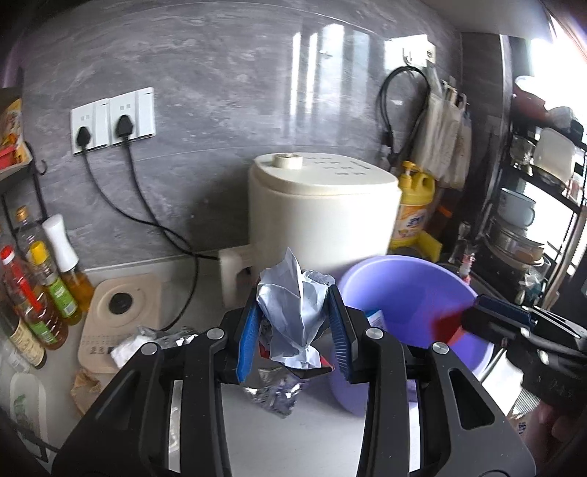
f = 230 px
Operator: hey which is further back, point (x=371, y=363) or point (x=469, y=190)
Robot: Point (x=469, y=190).
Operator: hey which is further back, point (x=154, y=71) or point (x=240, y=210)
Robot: Point (x=240, y=210).
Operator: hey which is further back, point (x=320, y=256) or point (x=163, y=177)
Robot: Point (x=163, y=177).
